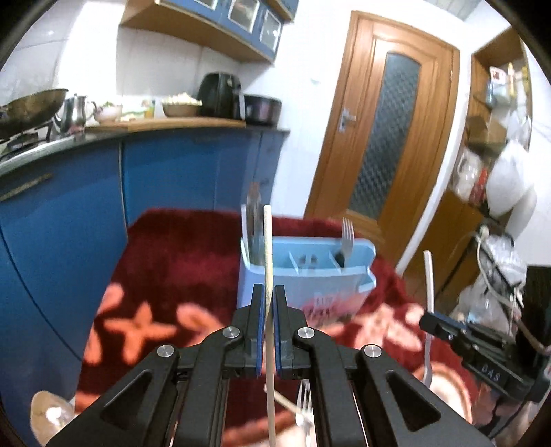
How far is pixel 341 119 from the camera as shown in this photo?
1251 millimetres

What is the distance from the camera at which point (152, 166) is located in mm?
552

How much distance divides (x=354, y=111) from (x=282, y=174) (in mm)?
727

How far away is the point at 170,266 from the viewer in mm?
324

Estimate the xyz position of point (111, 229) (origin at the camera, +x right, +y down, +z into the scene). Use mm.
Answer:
(-452, -17, 483)

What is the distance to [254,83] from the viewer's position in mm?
1336

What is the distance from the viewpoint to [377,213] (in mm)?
1436

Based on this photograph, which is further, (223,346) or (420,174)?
(420,174)

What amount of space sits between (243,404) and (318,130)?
1537mm

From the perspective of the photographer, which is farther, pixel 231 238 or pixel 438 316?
pixel 231 238

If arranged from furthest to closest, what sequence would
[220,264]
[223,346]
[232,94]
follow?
1. [232,94]
2. [220,264]
3. [223,346]

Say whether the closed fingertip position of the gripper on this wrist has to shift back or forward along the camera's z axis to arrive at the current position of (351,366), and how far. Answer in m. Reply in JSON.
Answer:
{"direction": "back", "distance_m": 0.067}

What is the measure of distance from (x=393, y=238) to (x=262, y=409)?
1592 mm

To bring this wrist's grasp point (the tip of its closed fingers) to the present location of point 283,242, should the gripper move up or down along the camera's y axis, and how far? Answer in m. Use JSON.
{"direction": "up", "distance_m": 0.026}

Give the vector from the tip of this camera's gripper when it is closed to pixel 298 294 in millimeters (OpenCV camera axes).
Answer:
(32, 32, 102)

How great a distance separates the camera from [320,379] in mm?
55

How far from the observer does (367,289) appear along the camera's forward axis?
27.0 cm

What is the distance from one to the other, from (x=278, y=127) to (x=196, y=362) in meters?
1.617

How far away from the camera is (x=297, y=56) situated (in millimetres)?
1133

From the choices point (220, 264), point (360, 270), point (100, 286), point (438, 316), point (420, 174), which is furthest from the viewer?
point (420, 174)

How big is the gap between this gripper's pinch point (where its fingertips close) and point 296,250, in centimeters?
15.4

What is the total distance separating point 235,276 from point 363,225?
1.396 metres

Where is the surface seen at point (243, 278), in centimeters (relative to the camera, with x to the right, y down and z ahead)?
(-3.0, 4.8, 23.0)

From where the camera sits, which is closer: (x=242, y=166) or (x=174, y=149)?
(x=174, y=149)

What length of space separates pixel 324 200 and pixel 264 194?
44.8 cm

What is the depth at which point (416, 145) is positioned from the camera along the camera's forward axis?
1105 mm

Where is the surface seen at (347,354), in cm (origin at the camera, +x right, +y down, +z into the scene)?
(2.9, 4.6, 6.9)
